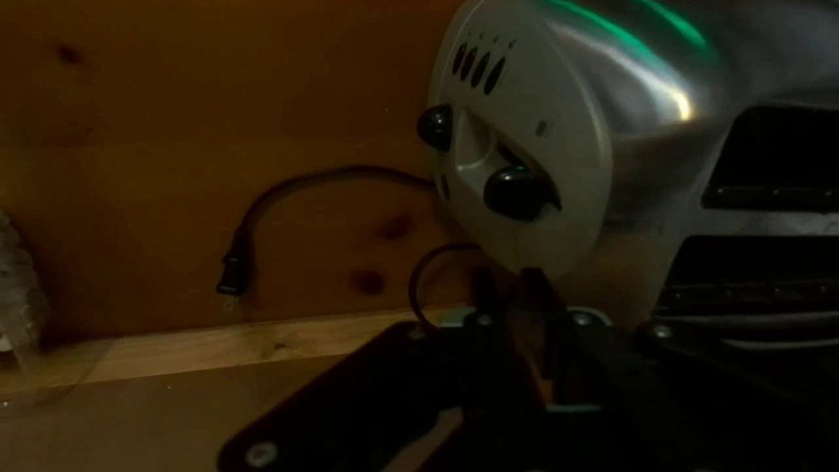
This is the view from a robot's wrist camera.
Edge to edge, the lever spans 23 millimeters.
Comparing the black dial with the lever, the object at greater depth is the black dial.
